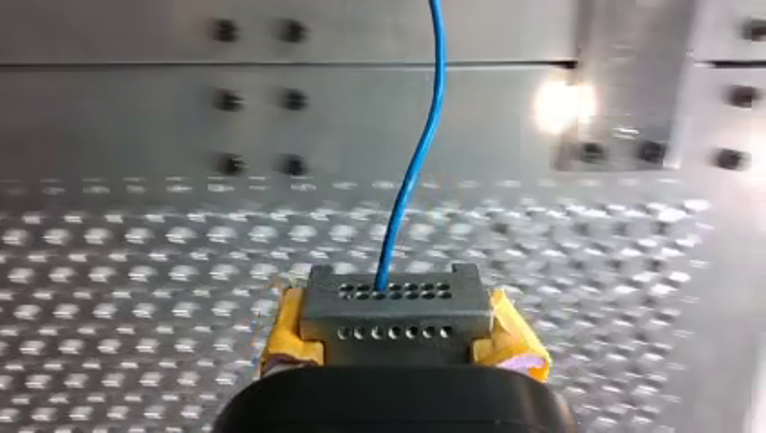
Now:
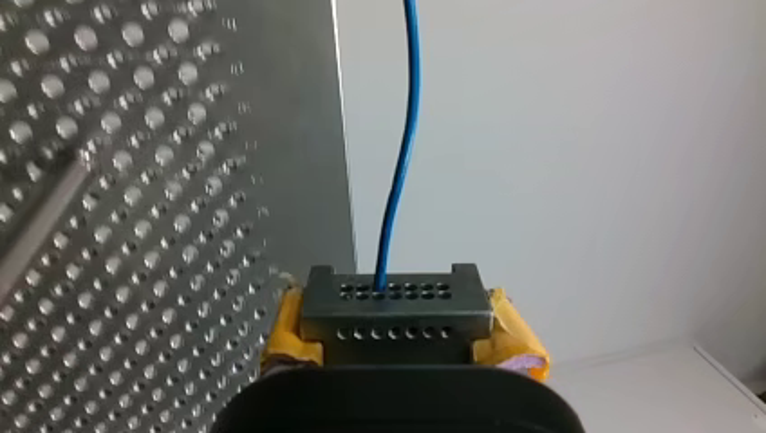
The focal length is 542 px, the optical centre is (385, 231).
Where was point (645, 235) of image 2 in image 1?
out of view
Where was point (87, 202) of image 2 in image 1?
out of view
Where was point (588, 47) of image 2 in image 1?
out of view
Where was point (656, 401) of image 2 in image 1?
out of view
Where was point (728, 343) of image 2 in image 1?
out of view
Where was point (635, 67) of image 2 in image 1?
out of view
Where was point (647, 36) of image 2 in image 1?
out of view
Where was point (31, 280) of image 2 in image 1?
out of view
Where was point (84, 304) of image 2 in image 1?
out of view
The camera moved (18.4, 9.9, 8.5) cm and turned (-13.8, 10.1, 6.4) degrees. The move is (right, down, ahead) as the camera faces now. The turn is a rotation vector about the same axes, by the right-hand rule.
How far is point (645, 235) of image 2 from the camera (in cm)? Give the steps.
Same point in image 1: out of view, so can't triangulate
Depth ≈ 130.1 cm
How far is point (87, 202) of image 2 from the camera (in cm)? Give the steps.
Same point in image 1: out of view, so can't triangulate
Depth ≈ 28.0 cm
